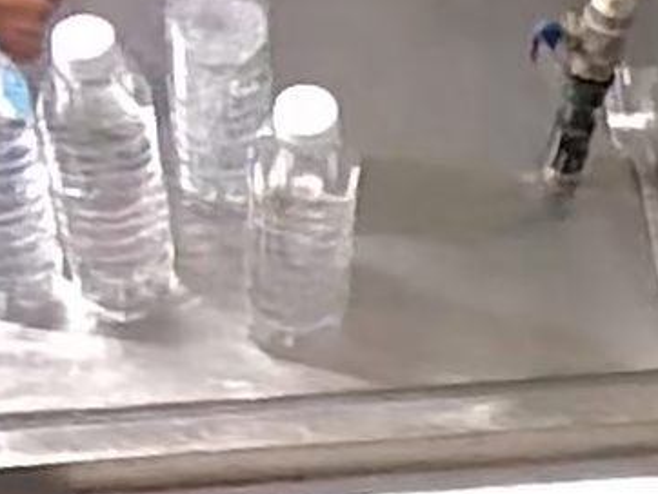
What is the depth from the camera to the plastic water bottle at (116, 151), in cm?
80.7
